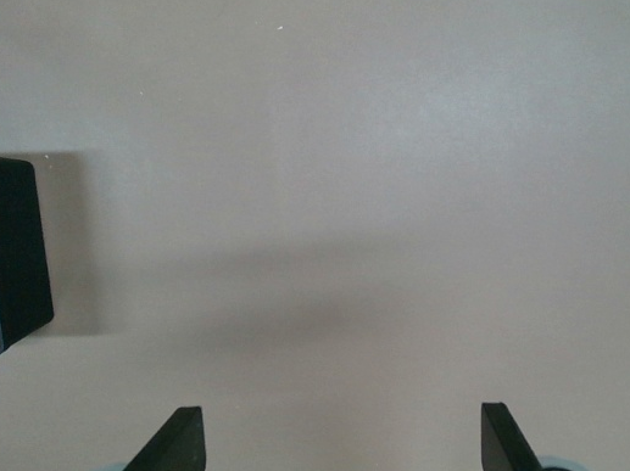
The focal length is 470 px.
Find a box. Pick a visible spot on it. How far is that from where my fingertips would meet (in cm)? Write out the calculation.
Where the fingertips would meet: pixel (343, 413), depth ≈ 16.4 cm
Box: pixel (9, 252), depth ≈ 55.4 cm
Forward = object depth - fingertip depth = 55.4 - 16.4 = 39.0 cm
Right of the fingertips ≈ -42.3 cm
Down from the fingertips ≈ -4.7 cm
Distance = √(forward² + right² + down²) = √(39.0² + (-42.3)² + (-4.7)²) = 57.7 cm
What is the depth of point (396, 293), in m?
0.634
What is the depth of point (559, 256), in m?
0.619
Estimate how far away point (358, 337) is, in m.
0.645
